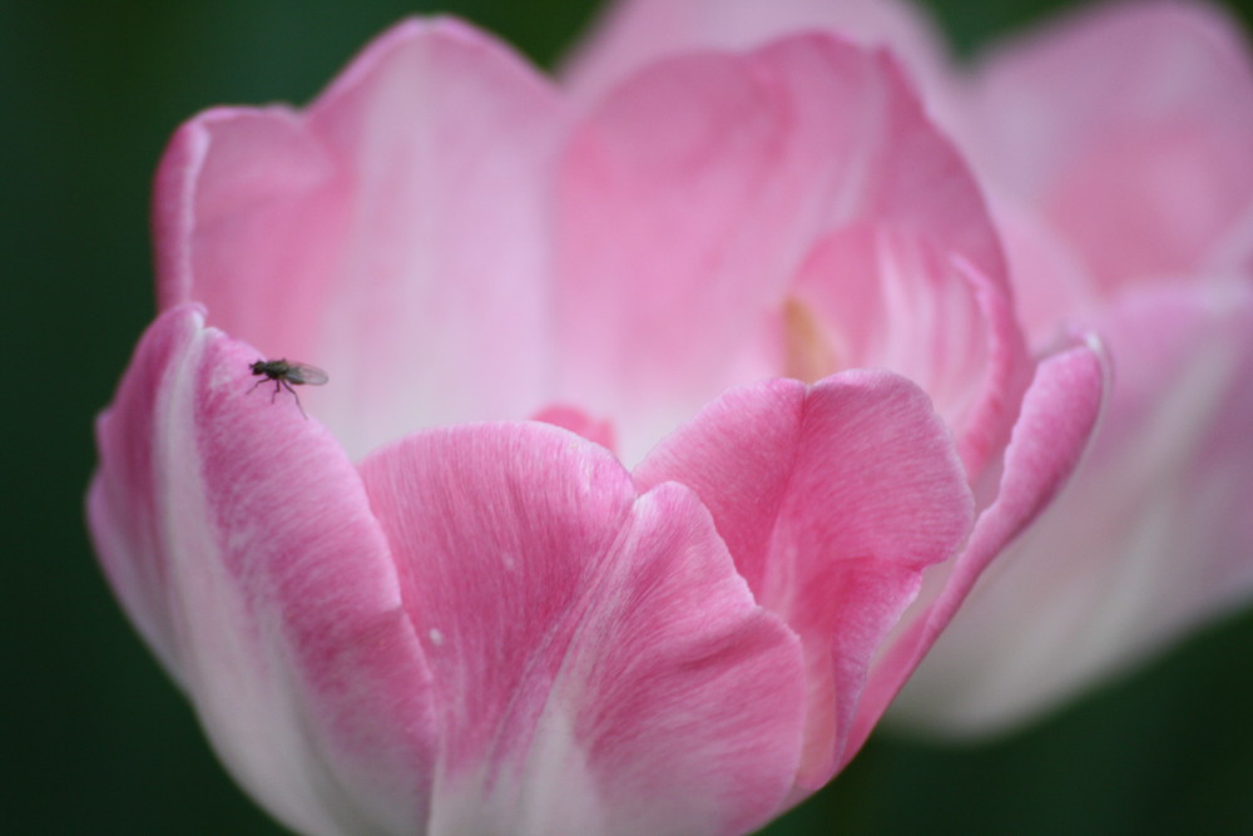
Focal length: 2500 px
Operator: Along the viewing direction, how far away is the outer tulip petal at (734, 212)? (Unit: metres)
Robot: Estimated at 0.18 m.
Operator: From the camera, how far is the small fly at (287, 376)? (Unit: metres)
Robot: Approximately 0.15 m.
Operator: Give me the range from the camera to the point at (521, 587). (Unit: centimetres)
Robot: Its depth is about 14 cm.
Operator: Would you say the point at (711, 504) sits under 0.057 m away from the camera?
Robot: Nope.
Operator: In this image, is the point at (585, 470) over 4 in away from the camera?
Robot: Yep.
